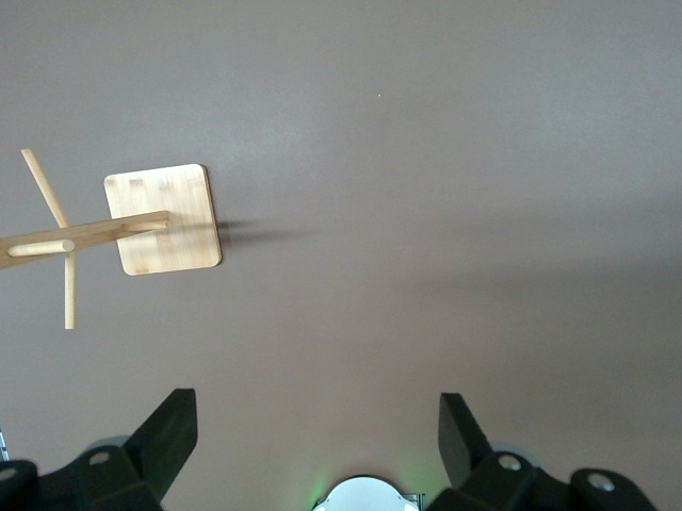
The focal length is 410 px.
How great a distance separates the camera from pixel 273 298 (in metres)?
0.669

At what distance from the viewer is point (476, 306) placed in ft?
2.148

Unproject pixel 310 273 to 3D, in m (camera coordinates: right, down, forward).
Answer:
(-0.054, 0.021, 0.657)

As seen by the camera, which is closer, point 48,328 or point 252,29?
point 252,29

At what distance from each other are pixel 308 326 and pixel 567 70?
0.539 m

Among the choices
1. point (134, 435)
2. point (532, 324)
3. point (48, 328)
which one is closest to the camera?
point (134, 435)

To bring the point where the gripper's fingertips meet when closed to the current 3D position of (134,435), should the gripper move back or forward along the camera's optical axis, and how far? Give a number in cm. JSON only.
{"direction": "back", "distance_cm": 4.6}

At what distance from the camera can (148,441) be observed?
116 millimetres

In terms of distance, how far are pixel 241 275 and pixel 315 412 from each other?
26.8 centimetres

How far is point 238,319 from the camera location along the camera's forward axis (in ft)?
2.230

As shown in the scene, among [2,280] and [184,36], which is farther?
[2,280]

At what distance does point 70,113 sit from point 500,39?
2.117ft

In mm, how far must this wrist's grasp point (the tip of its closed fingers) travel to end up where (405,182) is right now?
502

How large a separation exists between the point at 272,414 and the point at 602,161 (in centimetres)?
66.1

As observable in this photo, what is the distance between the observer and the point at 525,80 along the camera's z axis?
0.584 meters

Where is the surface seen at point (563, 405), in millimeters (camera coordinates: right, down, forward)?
(364, 241, 682)

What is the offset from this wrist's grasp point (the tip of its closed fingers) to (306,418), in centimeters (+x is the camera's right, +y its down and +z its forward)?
(-5.5, 21.2, 54.6)

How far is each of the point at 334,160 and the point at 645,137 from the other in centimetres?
45.2

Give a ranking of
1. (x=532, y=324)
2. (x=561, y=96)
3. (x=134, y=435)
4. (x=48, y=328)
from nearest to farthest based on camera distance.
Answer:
(x=134, y=435), (x=561, y=96), (x=532, y=324), (x=48, y=328)

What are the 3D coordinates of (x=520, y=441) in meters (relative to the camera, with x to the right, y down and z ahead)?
(0.300, 0.309, 0.699)

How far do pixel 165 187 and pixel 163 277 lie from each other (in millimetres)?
146

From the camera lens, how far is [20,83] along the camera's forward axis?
62.1 centimetres

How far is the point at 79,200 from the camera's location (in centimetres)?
65.3

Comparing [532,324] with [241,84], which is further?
[532,324]

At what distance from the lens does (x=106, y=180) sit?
637 mm

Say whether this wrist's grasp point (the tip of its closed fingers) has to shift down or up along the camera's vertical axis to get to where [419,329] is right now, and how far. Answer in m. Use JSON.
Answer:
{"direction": "down", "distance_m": 0.050}

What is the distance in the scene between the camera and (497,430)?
697mm
